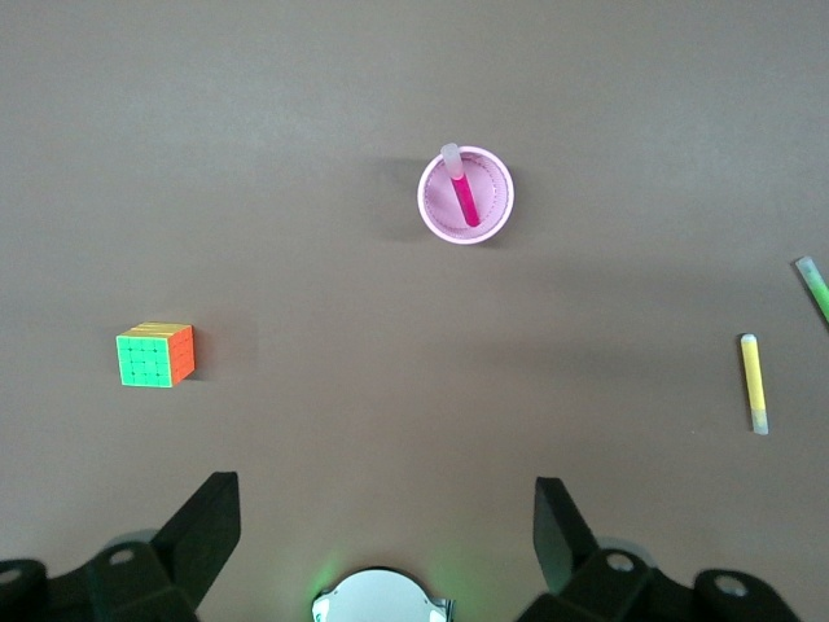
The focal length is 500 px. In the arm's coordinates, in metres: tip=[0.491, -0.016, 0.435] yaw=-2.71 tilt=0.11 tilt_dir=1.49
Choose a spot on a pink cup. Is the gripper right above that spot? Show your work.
Pink cup: pixel (485, 161)
Where the gripper would land: (429, 301)
Error right in the picture ≈ 0.060 m
Error up in the picture ≈ 0.150 m
Picture right, in the arm's axes = (cos(yaw), sin(yaw)) = (cos(-2.71), sin(-2.71)) = (-0.908, -0.418)
Picture up, in the arm's axes = (-sin(yaw), cos(yaw)) = (0.418, -0.908)
Move = error right · picture right + error up · picture up = 0.060 · (-0.908, -0.418) + 0.150 · (0.418, -0.908) = (0.008, -0.161) m
Target = tip + move = (0.491, -0.016) + (0.008, -0.161) = (0.499, -0.177) m
Distance to move = √(0.008² + (-0.161)²) = 0.161 m
Lined up (within 0.02 m)? 0.161 ≥ 0.02, so no
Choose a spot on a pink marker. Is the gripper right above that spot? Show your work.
Pink marker: pixel (450, 152)
Where the gripper would land: (429, 301)
Error right in the picture ≈ 0.025 m
Error up in the picture ≈ 0.152 m
Picture right, in the arm's axes = (cos(yaw), sin(yaw)) = (cos(-2.71), sin(-2.71)) = (-0.908, -0.418)
Picture up, in the arm's axes = (-sin(yaw), cos(yaw)) = (0.418, -0.908)
Move = error right · picture right + error up · picture up = 0.025 · (-0.908, -0.418) + 0.152 · (0.418, -0.908) = (0.041, -0.148) m
Target = tip + move = (0.491, -0.016) + (0.041, -0.148) = (0.532, -0.164) m
Distance to move = √(0.041² + (-0.148)²) = 0.154 m
Lined up (within 0.02 m)? 0.154 ≥ 0.02, so no
